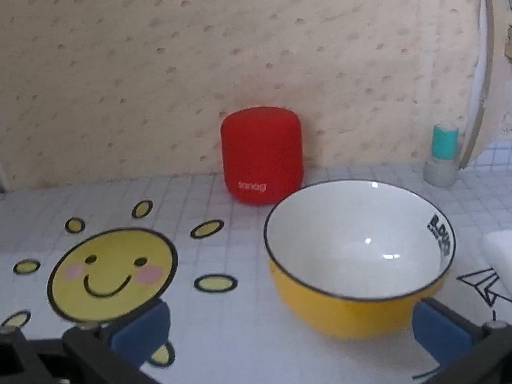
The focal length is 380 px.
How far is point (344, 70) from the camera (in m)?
0.36
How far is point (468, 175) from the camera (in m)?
0.40
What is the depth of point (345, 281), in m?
0.24
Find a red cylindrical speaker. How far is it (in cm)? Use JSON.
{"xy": [261, 154], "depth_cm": 32.8}
